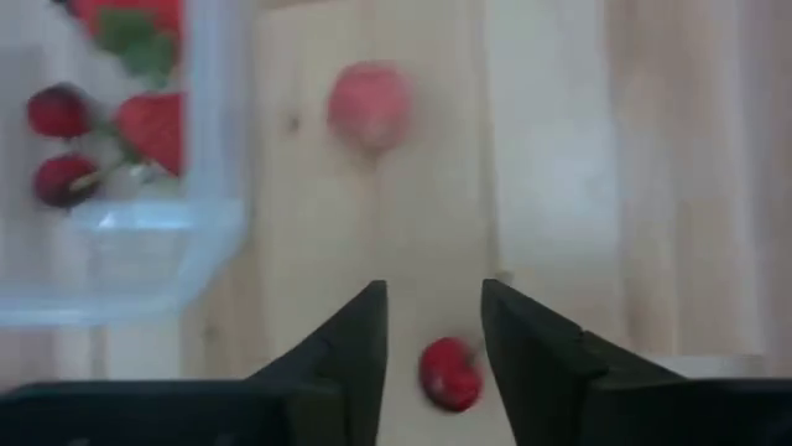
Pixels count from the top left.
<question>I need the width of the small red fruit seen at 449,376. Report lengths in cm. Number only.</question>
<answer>2.1</answer>
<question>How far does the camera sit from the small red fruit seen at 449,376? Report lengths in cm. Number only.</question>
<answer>13.7</answer>
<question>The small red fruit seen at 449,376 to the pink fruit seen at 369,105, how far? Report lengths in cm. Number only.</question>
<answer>9.6</answer>
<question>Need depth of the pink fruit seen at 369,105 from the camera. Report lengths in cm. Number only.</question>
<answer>13.7</answer>
